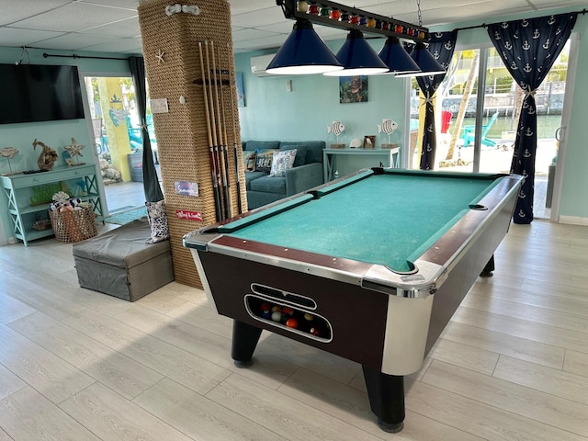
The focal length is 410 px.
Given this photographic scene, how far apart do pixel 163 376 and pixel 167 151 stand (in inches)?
70.2

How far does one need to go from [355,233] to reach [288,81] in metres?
4.59

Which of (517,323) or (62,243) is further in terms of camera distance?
(62,243)

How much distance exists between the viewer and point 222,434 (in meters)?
1.94

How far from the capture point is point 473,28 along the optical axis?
15.3 ft

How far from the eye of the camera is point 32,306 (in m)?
3.32

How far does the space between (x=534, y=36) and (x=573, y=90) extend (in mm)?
708

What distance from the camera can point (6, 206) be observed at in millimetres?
5000

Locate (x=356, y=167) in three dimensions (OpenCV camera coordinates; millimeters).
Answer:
(899, -755, 5918)

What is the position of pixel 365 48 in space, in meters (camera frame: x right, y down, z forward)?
(0.38, -0.91, 2.20)

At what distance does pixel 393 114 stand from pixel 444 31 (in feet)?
3.63

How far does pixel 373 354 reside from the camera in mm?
1739

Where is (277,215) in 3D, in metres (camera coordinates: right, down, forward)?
(-0.10, -0.03, 2.47)

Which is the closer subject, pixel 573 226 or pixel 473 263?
pixel 473 263

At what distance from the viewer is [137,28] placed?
4.11 m

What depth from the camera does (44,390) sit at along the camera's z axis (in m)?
2.31

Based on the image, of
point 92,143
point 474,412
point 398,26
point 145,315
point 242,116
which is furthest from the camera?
point 242,116

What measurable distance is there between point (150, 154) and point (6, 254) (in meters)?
2.34

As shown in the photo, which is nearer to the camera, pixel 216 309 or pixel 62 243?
pixel 216 309

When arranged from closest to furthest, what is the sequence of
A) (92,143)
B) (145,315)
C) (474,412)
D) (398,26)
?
(474,412) → (398,26) → (145,315) → (92,143)

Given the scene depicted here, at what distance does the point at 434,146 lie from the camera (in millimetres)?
5184

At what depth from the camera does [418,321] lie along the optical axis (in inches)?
62.1

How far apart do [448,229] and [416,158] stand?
3.83 metres
